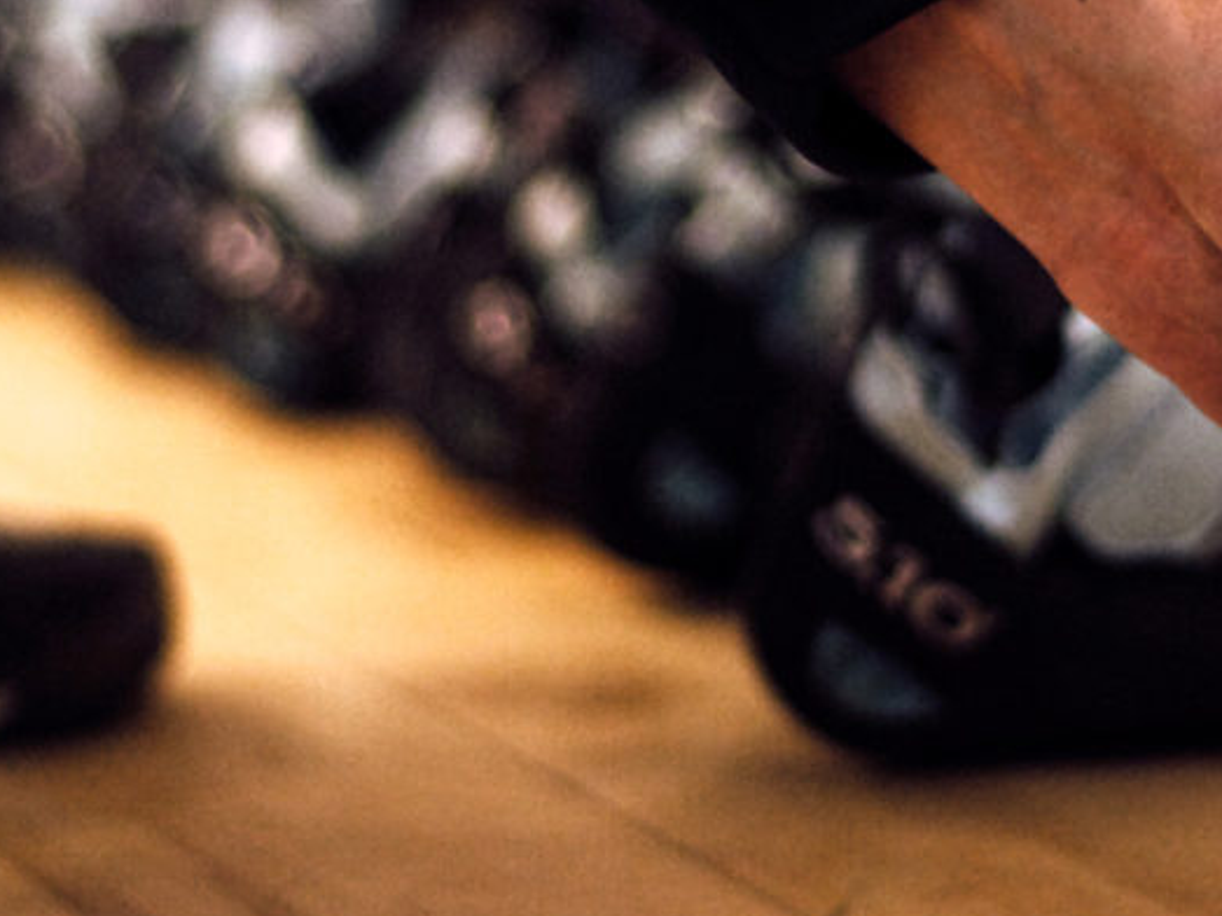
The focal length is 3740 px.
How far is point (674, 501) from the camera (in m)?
0.79
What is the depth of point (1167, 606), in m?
0.67
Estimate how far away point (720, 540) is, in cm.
79.4
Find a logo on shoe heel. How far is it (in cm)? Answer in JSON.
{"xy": [903, 578], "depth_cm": 66.8}
